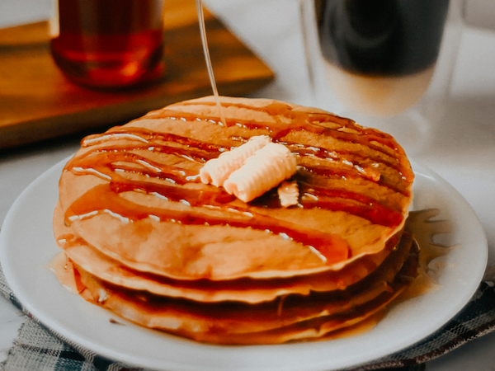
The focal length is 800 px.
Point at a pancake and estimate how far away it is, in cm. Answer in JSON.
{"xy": [229, 236], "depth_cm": 32.1}
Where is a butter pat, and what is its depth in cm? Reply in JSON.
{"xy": [230, 161], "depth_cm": 34.0}
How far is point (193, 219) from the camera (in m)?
0.327
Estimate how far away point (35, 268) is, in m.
0.340
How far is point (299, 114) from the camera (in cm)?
39.8
